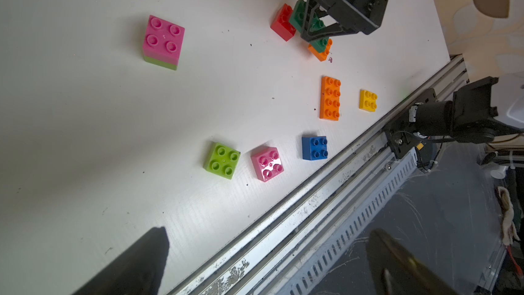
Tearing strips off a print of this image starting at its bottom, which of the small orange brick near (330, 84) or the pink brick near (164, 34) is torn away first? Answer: the small orange brick
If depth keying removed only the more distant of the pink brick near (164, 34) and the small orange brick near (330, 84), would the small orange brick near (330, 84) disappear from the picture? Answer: yes
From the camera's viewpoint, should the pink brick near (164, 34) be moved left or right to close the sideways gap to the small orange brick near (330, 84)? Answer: right
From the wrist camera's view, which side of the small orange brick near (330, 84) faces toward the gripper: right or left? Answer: left
